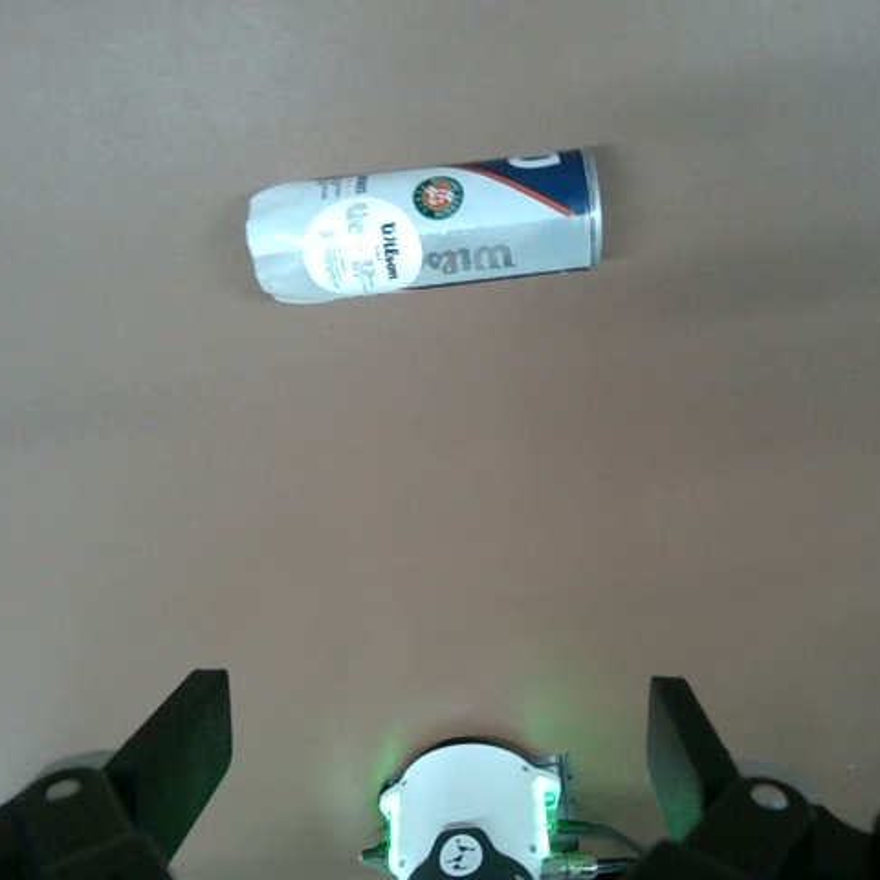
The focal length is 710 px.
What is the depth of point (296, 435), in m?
0.557
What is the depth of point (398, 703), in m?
0.695
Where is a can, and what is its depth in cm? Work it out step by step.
Location: (519, 215)
Opposite edges: (249, 249), (600, 205)
Size in the image = √((600 − 249)² + (249 − 205)²) = 354 px
Actual size ≈ 21.0 cm
Depth = focal length × actual size / size in the image = 710 × 21.0 / 354 = 42.1 cm
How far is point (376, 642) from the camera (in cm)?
65.8
